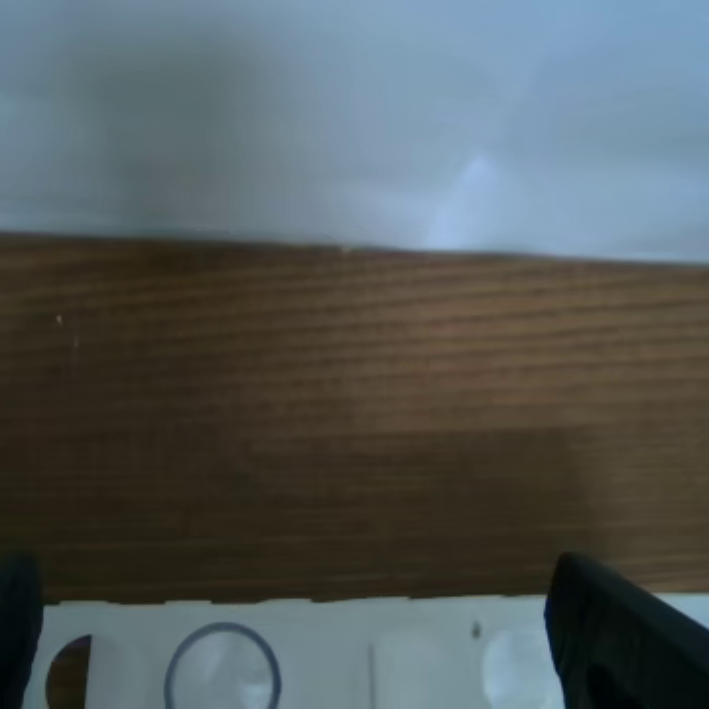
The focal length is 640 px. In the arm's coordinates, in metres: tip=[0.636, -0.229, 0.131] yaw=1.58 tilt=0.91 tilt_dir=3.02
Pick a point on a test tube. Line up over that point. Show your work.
Test tube: pixel (221, 666)
Where the gripper would land: (246, 622)
Offset right in the picture ~ -0.007 m
Offset up in the picture ~ -0.013 m
Picture right, in the arm's axes = (cos(yaw), sin(yaw)) = (cos(1.58), sin(1.58)) = (-0.009, 1.000)
Picture up, in the arm's axes = (-sin(yaw), cos(yaw)) = (-1.000, -0.009)
Move = offset right * picture right + offset up * picture up = -0.007 * (-0.009, 1.000) + (-0.013) * (-1.000, -0.009) = (0.013, -0.007) m
Goal = tip + move = (0.636, -0.229) + (0.013, -0.007) = (0.649, -0.236) m
Length of the move = sqrt(0.013**2 + (-0.007)**2) = 0.015 m
Already lined up (within 0.02 m)? 0.015 < 0.02, so yes
